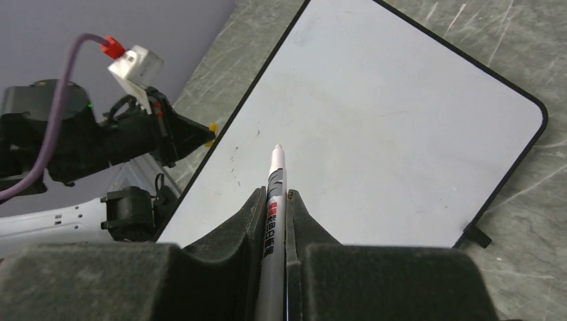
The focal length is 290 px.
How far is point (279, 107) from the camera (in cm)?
33.4
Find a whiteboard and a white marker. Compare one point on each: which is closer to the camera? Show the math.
Whiteboard: at (406, 130), depth ≈ 32.5 cm
White marker: at (270, 292), depth ≈ 8.3 cm
Depths: 8.3 < 32.5
Answer: white marker
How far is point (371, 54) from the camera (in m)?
0.324
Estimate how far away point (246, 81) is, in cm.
62.5
